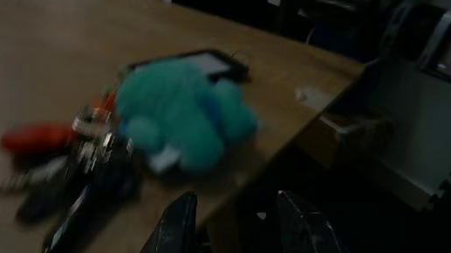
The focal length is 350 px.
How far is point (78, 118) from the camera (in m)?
0.247
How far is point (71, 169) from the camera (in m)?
0.204
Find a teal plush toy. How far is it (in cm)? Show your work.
Location: (170, 108)
Edge pixels: (120, 87), (239, 141)
Apparent span = √((239 - 120)² + (141 - 87)²) = 131 px
Actual span ≈ 9.1 cm
Depth = focal length · actual span / apparent span = 350 · 9.1 / 131 = 24.3 cm
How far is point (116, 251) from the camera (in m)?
0.177
